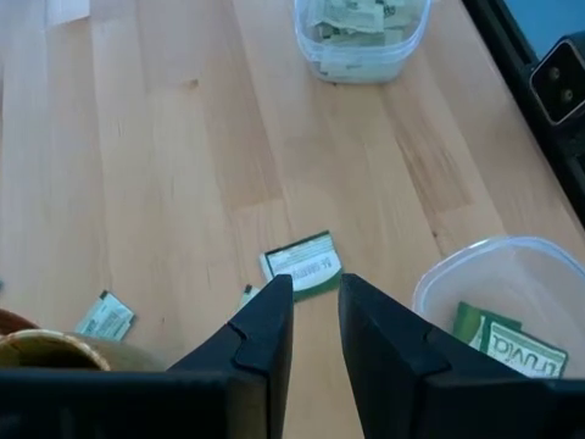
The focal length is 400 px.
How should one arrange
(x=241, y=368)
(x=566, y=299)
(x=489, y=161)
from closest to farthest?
(x=241, y=368), (x=566, y=299), (x=489, y=161)

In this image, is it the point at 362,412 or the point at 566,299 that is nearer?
the point at 362,412

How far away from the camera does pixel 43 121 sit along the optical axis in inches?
13.65

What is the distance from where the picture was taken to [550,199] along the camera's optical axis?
0.28 m

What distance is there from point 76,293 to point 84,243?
0.04 m

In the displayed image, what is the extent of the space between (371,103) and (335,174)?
2.79 inches

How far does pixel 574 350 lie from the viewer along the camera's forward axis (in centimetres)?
24.5

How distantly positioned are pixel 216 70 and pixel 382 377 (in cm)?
33.3

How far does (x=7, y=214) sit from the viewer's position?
0.32 metres

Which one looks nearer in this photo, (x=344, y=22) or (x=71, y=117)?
(x=344, y=22)

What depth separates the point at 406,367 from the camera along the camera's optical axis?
6.1 centimetres

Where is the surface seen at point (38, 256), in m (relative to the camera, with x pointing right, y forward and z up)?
(-0.203, 0.300, -0.030)

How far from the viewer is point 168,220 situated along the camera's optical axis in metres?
0.30

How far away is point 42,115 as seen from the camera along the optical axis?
35.0cm

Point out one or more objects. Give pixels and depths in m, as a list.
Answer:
- green packet (501,342): 0.245 m

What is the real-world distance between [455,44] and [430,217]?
0.524 ft

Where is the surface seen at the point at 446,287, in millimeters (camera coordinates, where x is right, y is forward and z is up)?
(101, 267, -45)

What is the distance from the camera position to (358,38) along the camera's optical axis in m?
0.31
